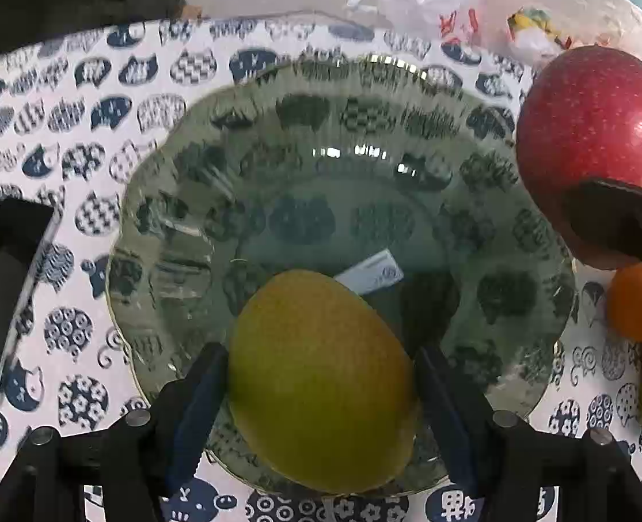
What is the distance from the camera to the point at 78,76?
233mm

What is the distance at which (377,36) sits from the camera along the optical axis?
0.843ft

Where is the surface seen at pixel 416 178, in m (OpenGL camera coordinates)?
(0.065, 0.056, -0.230)

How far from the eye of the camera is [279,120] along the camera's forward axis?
242mm

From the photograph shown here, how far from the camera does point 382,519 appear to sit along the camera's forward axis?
15.4 cm

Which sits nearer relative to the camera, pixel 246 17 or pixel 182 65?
pixel 182 65

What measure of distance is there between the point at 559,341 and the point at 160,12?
807 mm

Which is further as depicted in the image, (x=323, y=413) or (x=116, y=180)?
(x=116, y=180)

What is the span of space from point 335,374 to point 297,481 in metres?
0.04

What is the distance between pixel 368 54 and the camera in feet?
0.82

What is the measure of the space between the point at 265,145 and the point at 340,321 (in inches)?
6.85

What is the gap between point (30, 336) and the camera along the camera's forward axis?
0.584 feet

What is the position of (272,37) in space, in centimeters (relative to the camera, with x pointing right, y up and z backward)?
(-4.0, 18.2, -24.6)

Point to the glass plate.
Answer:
(436, 143)

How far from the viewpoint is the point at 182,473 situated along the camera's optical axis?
0.07 meters

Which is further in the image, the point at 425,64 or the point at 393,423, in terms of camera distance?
the point at 425,64

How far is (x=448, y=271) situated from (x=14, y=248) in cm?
30.6

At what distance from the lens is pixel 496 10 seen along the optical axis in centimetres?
60.3
